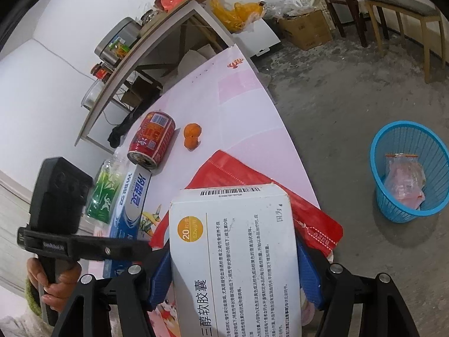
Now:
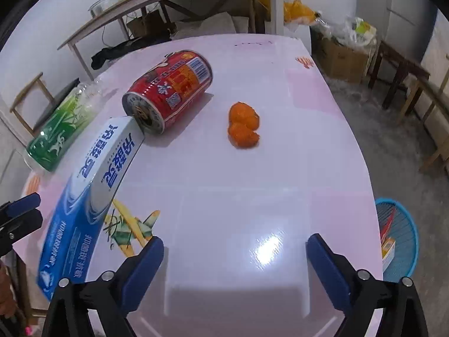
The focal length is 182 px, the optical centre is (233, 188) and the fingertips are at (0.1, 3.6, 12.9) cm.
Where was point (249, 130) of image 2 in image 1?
[193, 137]
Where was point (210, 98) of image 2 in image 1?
[178, 131]
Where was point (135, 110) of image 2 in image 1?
[138, 160]
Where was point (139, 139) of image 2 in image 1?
[148, 175]
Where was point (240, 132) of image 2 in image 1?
[187, 142]
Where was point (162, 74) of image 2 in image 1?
[139, 135]
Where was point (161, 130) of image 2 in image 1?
[155, 164]
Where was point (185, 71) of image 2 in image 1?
[151, 126]
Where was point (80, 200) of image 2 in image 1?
[120, 216]
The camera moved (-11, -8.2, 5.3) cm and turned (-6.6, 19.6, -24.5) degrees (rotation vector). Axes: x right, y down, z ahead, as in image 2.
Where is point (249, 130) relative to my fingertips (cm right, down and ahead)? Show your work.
Match in image 1: (193, 137)
Lens distortion: small
Without the rotation = (193, 137) rotated by (6.6, -19.6, 24.5) degrees = (154, 77)
Shift in x = 154 - 249 = -95 px
Pixels from centre = 154 - 233 = -79 px
Depth = (focal length * move right - pixels from centre * move ahead) / shift = (182 * (-11) - (-79) * 5.3) / (-95) = (-2002 - (-418.7)) / (-95) = -1583.3 / (-95) = 16.7 cm
Right of the camera ≈ 1.5 cm
Down from the camera ≈ -5.5 cm
From the fingertips = (right, down, depth) - fingertips = (1.5, -5.5, 16.7) - (0.1, 3.6, 12.9) = (1.4, -9.1, 3.8) cm
Between the fingers? no
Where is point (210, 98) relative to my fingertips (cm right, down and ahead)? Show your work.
Match in image 1: (178, 131)
Lens distortion: large, but it has little effect on this depth
Without the rotation = (178, 131) rotated by (6.6, -19.6, 24.5) degrees = (138, 59)
Shift in x = 138 - 210 = -72 px
Pixels from centre = 138 - 233 = -95 px
Depth = (focal length * move right - pixels from centre * move ahead) / shift = (182 * (-11) - (-95) * 5.3) / (-72) = (-2002 - (-503.5)) / (-72) = -1498.5 / (-72) = 20.8 cm
Right of the camera ≈ -3.0 cm
Down from the camera ≈ -11.3 cm
From the fingertips = (right, down, depth) - fingertips = (-3.0, -11.3, 20.8) - (0.1, 3.6, 12.9) = (-3.1, -14.9, 7.9) cm
Between the fingers? no
